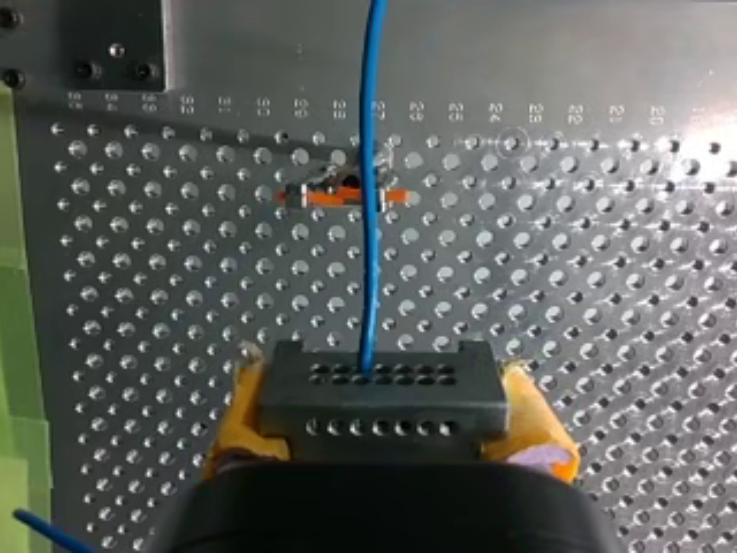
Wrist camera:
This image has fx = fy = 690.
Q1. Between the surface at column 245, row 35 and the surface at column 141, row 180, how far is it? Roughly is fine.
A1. 9 cm

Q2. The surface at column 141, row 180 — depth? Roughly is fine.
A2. 38 cm

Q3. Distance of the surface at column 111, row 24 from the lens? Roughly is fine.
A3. 36 cm

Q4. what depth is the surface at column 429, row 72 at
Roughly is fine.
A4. 35 cm

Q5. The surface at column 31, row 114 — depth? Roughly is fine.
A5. 37 cm

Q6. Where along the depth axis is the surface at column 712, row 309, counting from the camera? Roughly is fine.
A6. 37 cm

